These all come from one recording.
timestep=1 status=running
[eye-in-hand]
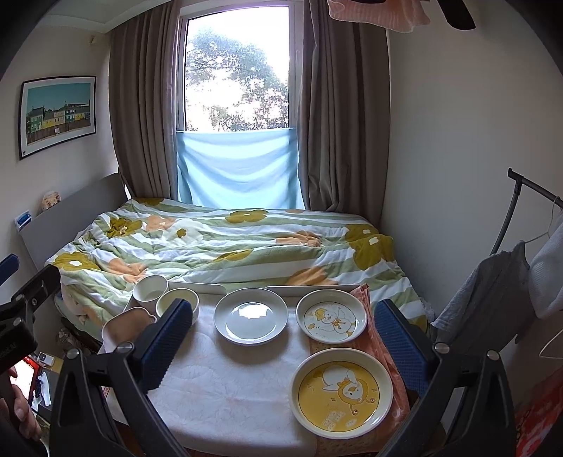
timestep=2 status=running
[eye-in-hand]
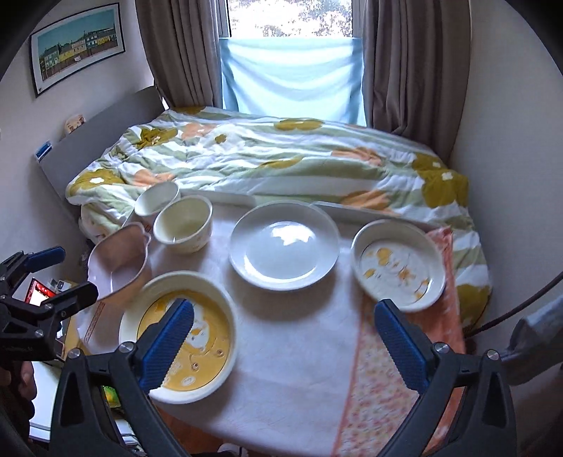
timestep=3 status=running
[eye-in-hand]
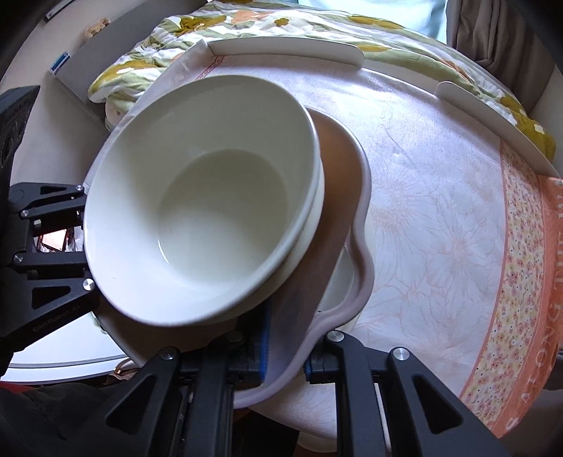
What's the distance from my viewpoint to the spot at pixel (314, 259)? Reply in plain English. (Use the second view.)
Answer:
35.8 centimeters from the camera.
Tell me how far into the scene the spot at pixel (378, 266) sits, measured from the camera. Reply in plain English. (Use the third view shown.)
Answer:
Around 15.1 centimeters.
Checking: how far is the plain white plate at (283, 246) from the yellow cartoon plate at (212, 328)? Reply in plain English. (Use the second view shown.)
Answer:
Roughly 18.2 centimeters in a straight line.
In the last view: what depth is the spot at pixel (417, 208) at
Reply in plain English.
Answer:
That's 15.8 centimeters.
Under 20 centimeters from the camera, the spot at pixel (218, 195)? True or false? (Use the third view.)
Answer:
true
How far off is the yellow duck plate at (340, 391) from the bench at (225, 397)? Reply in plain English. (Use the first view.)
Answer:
The distance is about 22.3 centimeters.
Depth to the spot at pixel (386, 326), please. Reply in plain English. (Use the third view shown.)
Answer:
Its depth is about 13.8 centimeters.
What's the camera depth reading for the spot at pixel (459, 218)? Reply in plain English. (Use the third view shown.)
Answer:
Somewhere near 14.9 centimeters.
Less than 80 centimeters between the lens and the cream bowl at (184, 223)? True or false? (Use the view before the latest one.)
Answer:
true
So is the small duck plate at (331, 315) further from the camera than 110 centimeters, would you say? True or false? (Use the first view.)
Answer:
false
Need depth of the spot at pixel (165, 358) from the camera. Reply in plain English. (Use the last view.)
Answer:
6.4 centimeters.
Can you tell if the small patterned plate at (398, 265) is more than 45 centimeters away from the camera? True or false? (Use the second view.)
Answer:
false
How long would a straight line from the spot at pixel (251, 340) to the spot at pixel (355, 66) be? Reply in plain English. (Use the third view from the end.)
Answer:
Best guess: 160.6 centimeters.
